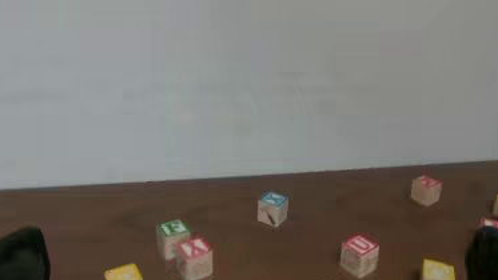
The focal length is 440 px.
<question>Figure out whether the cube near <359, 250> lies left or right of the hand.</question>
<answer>Right, that's it.</answer>
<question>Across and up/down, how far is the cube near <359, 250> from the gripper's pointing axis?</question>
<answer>The gripper should go 11.5 cm right and 28.4 cm down.</answer>
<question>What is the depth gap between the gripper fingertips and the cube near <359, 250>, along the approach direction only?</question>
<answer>Looks like 28.1 cm.</answer>
